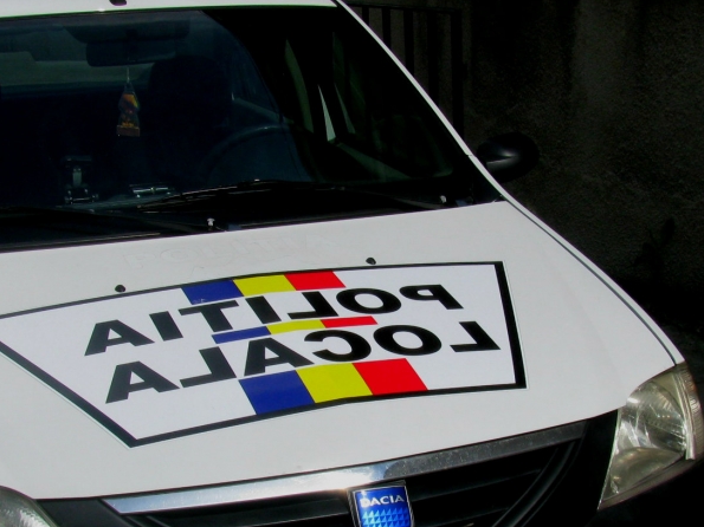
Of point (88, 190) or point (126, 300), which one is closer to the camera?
point (126, 300)

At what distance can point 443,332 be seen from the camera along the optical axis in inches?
102

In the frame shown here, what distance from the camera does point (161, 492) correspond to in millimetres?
2118

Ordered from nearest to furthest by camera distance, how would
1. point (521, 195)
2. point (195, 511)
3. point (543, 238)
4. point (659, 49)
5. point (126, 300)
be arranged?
point (195, 511) < point (126, 300) < point (543, 238) < point (659, 49) < point (521, 195)

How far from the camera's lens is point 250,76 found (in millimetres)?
3640

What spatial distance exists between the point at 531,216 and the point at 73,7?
1.43m

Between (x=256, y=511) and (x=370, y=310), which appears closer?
(x=256, y=511)

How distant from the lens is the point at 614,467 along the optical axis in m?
2.43

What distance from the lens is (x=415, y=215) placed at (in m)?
3.17

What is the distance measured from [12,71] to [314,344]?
144 cm

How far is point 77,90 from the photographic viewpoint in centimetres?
340

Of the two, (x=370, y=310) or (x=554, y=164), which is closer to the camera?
(x=370, y=310)

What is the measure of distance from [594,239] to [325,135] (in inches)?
113

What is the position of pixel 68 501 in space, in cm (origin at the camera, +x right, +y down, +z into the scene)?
(-49, 41, 211)

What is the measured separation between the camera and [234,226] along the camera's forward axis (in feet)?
9.90

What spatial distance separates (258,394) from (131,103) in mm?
1336

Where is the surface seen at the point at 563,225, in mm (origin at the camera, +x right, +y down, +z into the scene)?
(1124, -204, 6517)

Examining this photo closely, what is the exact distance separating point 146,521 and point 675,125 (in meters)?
4.10

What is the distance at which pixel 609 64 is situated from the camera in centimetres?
598

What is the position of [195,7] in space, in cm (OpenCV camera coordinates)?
(-46, -75, 364)

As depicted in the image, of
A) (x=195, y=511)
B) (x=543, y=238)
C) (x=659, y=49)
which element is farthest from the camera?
(x=659, y=49)

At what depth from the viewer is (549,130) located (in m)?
6.51

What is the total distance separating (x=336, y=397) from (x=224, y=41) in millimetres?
1629
